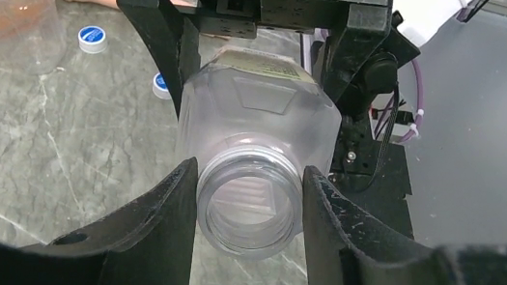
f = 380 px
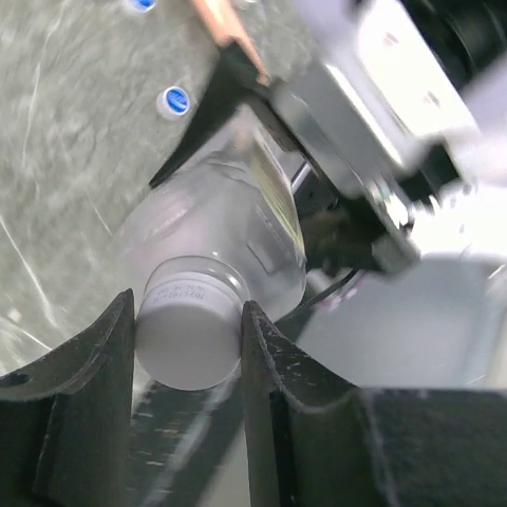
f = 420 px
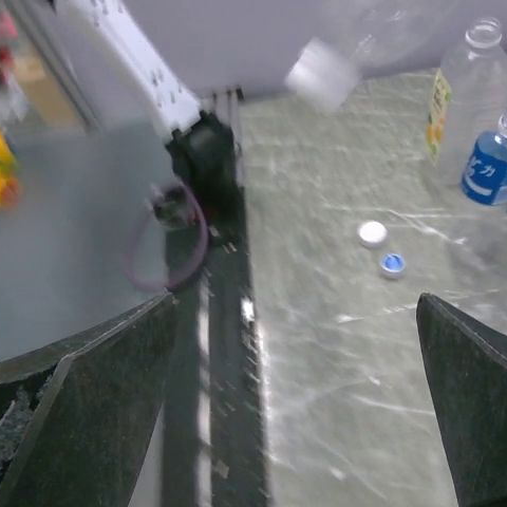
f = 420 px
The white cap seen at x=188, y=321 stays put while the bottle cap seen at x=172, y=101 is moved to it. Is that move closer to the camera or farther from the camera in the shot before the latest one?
Closer
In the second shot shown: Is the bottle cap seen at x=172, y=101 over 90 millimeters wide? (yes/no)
No
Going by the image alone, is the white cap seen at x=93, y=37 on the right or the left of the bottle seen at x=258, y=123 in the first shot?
Left
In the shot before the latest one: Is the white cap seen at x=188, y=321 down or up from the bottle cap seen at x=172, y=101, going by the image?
Down
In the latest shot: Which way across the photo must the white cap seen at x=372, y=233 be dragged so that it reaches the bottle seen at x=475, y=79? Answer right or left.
Right
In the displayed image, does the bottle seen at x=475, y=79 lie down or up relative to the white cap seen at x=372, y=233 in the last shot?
Up
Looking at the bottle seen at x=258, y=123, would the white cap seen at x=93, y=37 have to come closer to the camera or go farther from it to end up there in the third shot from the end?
Closer
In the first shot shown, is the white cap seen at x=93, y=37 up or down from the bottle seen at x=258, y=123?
Up
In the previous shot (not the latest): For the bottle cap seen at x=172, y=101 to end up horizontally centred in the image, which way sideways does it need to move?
Right
